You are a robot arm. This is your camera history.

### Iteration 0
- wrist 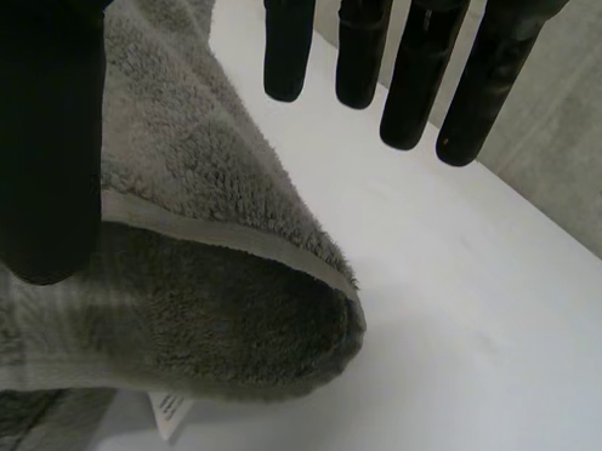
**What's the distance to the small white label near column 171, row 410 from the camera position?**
Around 15.3 centimeters.

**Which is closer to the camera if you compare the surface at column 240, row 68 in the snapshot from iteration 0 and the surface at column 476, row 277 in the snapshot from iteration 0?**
The surface at column 476, row 277 in the snapshot from iteration 0.

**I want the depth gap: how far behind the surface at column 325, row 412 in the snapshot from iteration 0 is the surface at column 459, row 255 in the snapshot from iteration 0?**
Around 17.2 centimeters.


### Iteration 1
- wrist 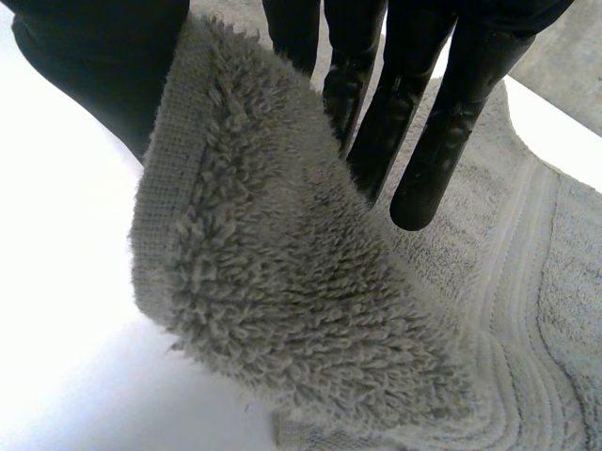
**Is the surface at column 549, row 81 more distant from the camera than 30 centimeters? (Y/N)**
Y.

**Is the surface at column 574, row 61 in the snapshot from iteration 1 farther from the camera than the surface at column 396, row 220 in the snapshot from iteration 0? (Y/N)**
Y.

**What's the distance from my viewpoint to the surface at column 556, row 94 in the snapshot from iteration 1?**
Around 54.6 centimeters.


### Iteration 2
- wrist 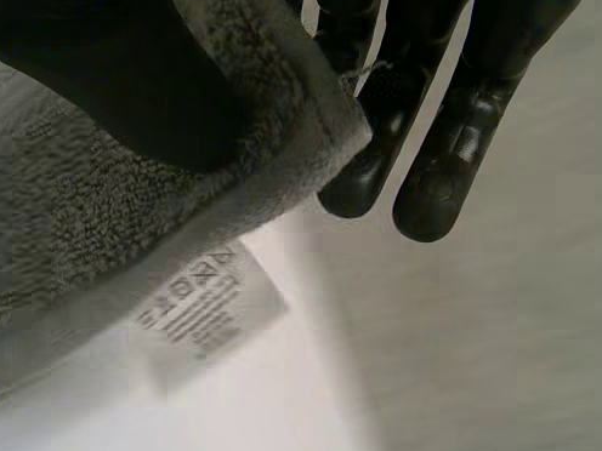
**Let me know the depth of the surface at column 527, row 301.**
Around 55.5 centimeters.

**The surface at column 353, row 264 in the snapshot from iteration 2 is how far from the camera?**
Around 64.8 centimeters.

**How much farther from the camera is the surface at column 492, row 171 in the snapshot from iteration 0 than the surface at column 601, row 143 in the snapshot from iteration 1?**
13.9 centimeters.

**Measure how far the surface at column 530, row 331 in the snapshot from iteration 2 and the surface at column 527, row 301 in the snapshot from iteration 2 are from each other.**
Around 3.6 centimeters.

